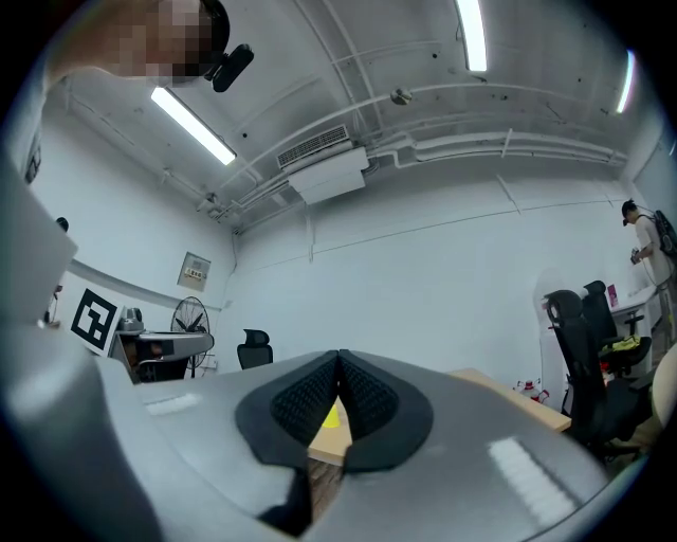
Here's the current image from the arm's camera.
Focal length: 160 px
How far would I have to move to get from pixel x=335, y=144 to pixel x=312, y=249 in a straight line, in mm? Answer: Around 1305 mm, point to point.
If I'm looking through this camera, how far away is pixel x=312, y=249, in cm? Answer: 212.6 cm.
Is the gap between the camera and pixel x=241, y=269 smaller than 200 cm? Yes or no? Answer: No
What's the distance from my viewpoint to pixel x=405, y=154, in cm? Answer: The camera is 161.2 cm from pixel x=405, y=154.
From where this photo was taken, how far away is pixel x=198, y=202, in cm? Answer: It's about 210.3 cm away.
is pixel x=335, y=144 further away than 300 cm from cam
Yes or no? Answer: No
